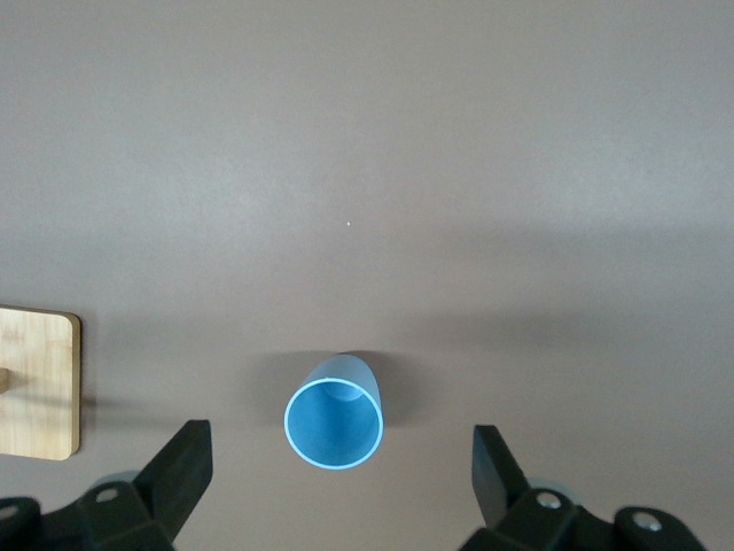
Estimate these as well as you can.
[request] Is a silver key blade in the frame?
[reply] no
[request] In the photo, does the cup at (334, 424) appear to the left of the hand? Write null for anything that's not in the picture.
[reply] yes
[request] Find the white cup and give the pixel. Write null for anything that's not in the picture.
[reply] null
